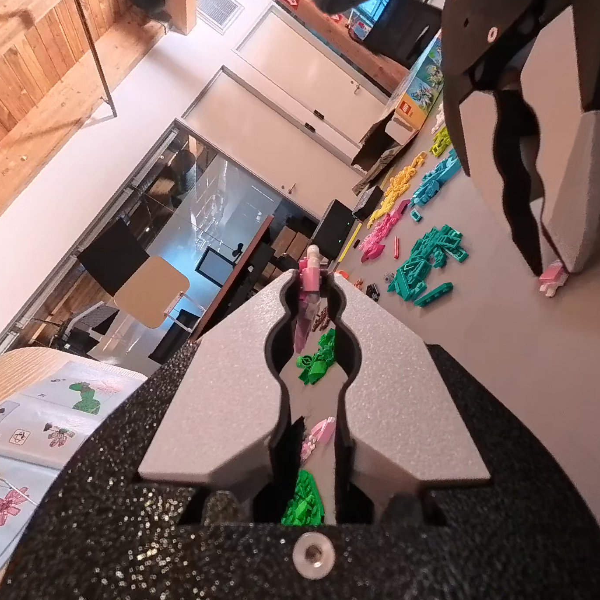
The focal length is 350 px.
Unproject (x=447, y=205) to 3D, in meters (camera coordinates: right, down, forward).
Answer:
(0.144, -0.090, 0.339)

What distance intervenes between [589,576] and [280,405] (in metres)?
0.057

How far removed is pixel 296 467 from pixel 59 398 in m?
0.393

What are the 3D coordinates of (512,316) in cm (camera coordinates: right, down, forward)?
(11.1, 0.9, 17.8)

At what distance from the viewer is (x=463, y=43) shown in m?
0.182

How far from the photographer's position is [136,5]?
3.838m

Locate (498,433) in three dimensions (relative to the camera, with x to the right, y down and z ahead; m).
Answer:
(0.041, 0.027, 0.070)

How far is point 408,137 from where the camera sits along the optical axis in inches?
26.00

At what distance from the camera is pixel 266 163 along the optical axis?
4464 mm

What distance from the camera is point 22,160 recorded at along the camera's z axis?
3571 mm

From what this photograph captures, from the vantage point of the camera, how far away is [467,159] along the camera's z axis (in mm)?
197

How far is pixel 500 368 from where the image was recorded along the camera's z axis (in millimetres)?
165

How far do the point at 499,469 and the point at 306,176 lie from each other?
15.815 feet

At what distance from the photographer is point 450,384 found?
3.21 inches

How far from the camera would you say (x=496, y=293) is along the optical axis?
19.9 centimetres
